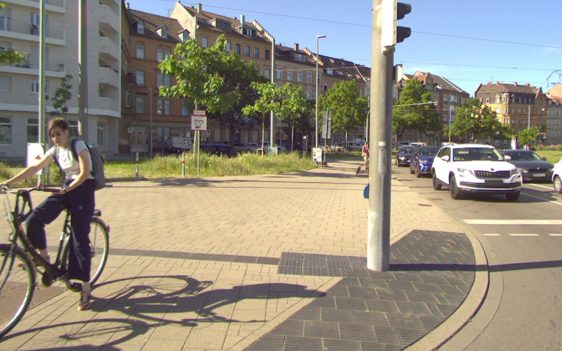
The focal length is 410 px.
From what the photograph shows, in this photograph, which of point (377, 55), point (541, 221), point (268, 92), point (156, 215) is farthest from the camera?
point (268, 92)

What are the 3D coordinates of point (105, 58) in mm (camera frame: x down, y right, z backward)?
(-11462, -17820, -40485)

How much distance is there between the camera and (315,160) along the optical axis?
26.7m

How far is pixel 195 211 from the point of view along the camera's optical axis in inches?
334

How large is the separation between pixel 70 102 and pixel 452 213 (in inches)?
1408

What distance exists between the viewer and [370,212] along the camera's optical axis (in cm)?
910

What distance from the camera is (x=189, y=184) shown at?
1310 cm

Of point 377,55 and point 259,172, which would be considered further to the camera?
point 259,172

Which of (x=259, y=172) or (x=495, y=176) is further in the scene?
(x=259, y=172)

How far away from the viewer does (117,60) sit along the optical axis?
136 ft

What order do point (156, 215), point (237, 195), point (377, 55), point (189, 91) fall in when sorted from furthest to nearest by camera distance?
point (189, 91) > point (237, 195) > point (156, 215) > point (377, 55)

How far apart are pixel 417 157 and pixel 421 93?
2101 inches

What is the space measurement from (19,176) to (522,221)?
903 cm

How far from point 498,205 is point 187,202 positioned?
788cm

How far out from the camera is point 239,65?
45.3 m

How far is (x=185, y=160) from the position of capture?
1893 cm

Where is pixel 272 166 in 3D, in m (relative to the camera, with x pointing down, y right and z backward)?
(-0.53, -0.48, -23.30)

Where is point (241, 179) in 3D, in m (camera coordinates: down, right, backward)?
(0.13, -1.50, -15.30)

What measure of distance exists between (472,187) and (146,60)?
52.5 m

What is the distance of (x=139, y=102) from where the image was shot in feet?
183

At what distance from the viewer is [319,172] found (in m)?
20.7

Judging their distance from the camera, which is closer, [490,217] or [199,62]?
[490,217]

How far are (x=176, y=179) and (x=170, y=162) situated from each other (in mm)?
4347
